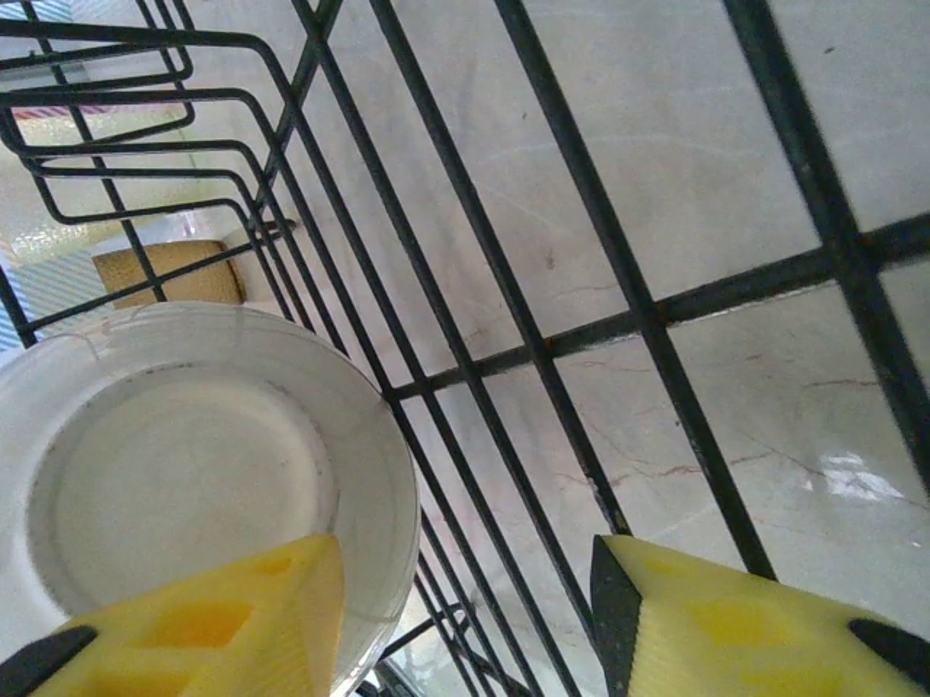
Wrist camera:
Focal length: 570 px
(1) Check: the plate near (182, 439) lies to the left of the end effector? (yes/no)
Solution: Yes.
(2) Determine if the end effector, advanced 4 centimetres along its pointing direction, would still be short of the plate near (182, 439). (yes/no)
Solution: No.
